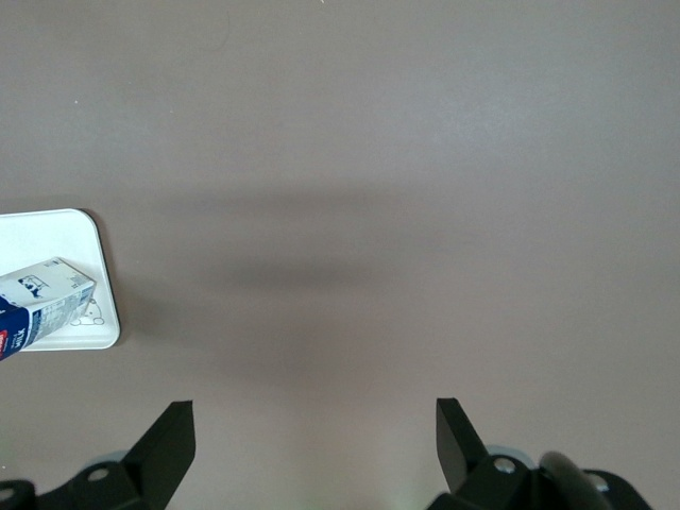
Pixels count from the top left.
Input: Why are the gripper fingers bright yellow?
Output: They aren't yellow; they're black.
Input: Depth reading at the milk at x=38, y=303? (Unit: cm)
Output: 52.5
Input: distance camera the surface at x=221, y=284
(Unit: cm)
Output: 59.4
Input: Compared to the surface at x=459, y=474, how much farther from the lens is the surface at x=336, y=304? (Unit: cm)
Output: 45.7
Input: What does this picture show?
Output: A carton lies on a tray at the left of a plain greyish surface, with two dark gripper fingers at the bottom of the view.
